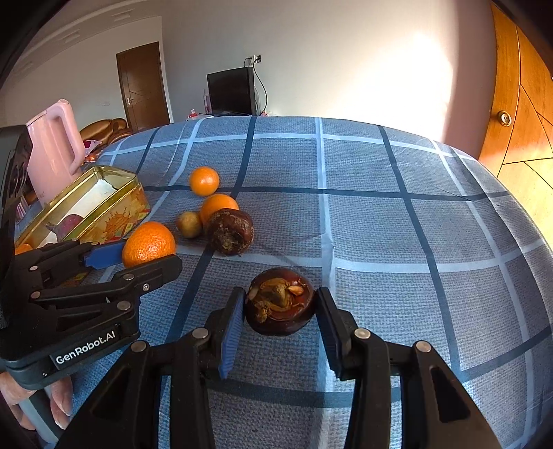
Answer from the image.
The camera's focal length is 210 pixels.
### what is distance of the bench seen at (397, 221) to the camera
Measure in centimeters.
Roughly 20.0cm from the viewpoint.

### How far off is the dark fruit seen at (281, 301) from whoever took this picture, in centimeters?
Roughly 10.3cm from the viewpoint.

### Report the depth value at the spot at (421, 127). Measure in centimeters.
Looks like 80.2cm.

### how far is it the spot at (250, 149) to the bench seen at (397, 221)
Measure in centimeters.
About 22.0cm apart.

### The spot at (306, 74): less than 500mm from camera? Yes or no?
No

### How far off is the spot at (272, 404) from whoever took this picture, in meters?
Roughly 0.095m.

